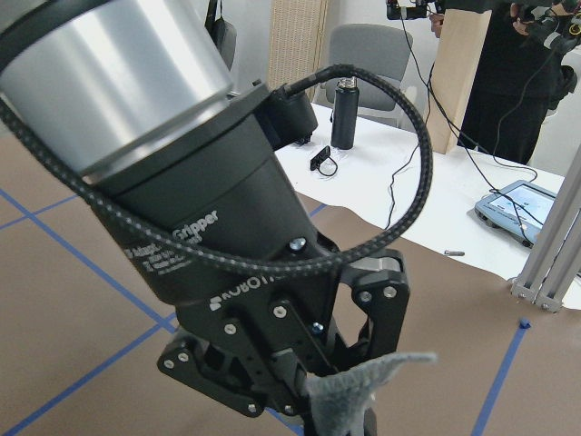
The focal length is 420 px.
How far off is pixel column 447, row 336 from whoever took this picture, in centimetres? 58.4 centimetres
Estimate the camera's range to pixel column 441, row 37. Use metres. 1.134 metres
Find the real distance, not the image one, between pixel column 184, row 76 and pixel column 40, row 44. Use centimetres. 4.7 centimetres
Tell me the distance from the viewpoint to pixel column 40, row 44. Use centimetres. 13.9 centimetres
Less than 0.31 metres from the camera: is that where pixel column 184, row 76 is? Yep
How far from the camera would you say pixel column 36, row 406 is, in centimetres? 48.6 centimetres
